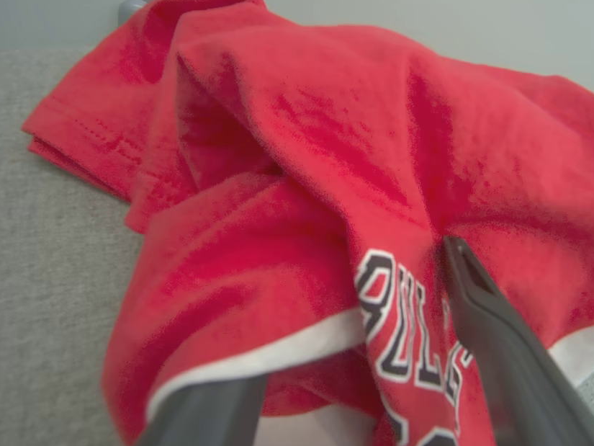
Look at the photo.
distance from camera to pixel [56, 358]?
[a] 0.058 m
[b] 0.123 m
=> b
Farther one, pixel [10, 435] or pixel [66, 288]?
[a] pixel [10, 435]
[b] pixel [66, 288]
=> b
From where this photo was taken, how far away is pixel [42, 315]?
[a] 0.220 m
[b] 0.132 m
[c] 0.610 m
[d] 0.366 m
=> b
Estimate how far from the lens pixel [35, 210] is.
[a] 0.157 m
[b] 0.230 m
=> a
